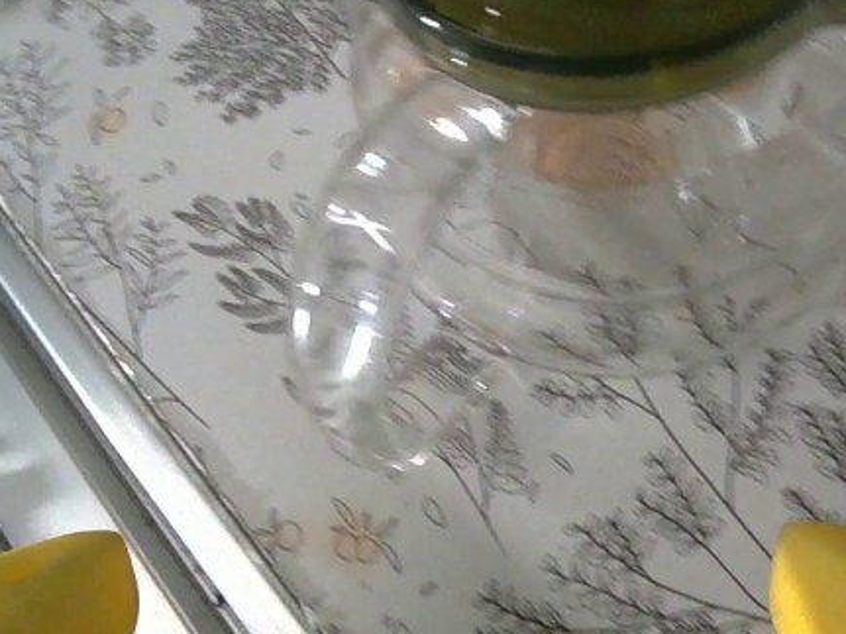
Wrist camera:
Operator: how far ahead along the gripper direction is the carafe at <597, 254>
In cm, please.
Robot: approximately 8.3 cm
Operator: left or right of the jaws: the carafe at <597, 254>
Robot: right
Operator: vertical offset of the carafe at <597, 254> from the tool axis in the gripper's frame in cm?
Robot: up: 0.5 cm
